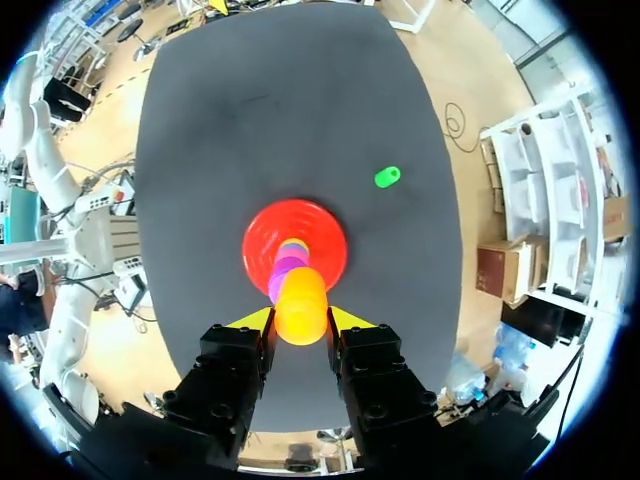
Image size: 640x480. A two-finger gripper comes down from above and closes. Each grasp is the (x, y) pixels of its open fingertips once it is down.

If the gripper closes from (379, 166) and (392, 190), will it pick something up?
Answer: Yes

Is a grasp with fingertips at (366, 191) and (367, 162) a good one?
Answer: No

